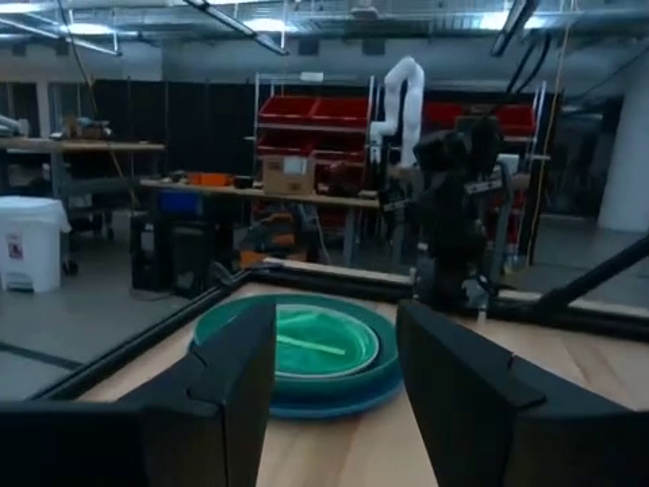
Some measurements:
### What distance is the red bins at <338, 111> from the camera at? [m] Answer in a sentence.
From the viewpoint of this photo, the red bins at <338, 111> are 3.85 m away.

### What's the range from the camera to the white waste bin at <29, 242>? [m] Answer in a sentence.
The camera sees the white waste bin at <29, 242> at a depth of 3.13 m.

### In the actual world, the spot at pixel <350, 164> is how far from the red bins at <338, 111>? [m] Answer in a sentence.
distance from the spot at pixel <350, 164> to the red bins at <338, 111> is roughly 0.77 m

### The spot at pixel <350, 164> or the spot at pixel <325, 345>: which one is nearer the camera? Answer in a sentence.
Looking at the spot at pixel <350, 164> and the spot at pixel <325, 345>, the camera sits closer to the spot at pixel <325, 345>.

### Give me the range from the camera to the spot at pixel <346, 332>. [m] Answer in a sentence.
The picture puts the spot at pixel <346, 332> at a depth of 0.55 m.

